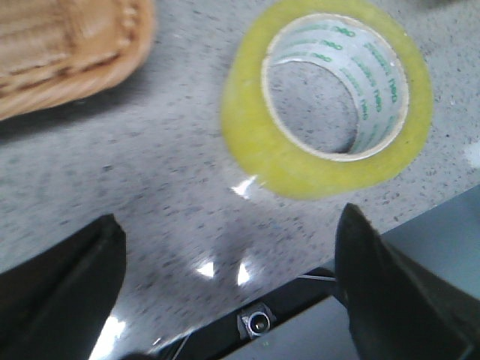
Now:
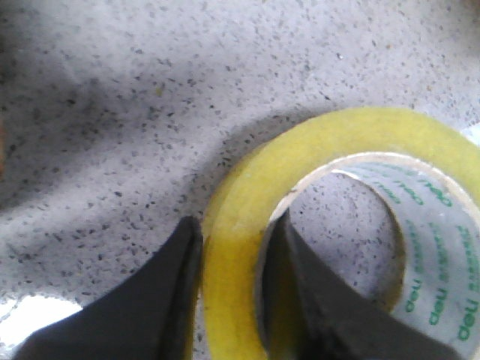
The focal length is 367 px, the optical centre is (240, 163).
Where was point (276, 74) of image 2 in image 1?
hidden
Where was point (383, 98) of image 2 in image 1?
hidden
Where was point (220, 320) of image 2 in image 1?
[261, 126]
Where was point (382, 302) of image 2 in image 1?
hidden
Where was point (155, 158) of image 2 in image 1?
[207, 71]
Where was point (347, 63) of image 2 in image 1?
hidden
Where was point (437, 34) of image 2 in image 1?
out of view
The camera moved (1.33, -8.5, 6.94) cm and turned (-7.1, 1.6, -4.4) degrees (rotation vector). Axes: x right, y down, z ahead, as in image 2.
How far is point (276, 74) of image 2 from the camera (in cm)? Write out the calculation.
Match in image 1: hidden, so can't triangulate
Depth by eye ≈ 16.6 cm
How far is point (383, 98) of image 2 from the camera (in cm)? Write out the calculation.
Match in image 1: hidden, so can't triangulate
Depth by eye ≈ 17.8 cm
